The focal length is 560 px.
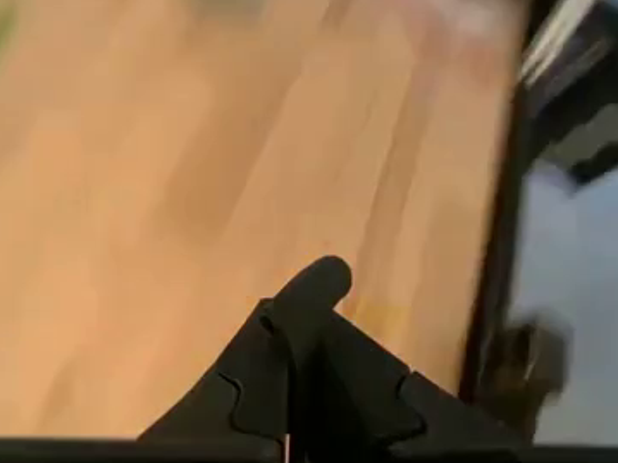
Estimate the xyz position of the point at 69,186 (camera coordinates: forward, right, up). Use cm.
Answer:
(33.8, -15.3, 2.9)

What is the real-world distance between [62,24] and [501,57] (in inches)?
16.38

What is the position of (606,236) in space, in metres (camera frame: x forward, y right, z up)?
(1.813, 0.878, -0.015)

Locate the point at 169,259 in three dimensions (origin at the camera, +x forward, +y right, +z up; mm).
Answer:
(346, -89, -18)

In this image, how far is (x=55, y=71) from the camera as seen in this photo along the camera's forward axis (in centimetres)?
36.8

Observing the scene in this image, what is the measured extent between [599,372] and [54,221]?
158.2cm

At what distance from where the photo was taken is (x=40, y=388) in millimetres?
284

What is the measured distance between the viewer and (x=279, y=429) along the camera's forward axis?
6.2 cm

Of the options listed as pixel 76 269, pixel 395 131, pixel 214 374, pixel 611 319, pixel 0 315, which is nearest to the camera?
pixel 214 374

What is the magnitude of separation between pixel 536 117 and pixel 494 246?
169mm

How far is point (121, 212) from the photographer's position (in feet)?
1.134

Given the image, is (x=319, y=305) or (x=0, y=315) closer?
(x=319, y=305)

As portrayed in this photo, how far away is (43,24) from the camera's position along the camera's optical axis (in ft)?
1.248

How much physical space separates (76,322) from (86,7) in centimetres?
24.6

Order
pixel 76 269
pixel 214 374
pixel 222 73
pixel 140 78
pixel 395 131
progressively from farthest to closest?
pixel 395 131, pixel 222 73, pixel 140 78, pixel 76 269, pixel 214 374

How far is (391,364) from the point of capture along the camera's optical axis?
3.07 inches

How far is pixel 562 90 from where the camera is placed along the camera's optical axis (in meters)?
0.701

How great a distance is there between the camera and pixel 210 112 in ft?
1.338

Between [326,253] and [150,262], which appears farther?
[326,253]

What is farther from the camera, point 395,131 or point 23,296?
point 395,131

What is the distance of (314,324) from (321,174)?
1.109 feet

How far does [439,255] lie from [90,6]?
32.8 centimetres

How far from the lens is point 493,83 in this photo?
55.7cm
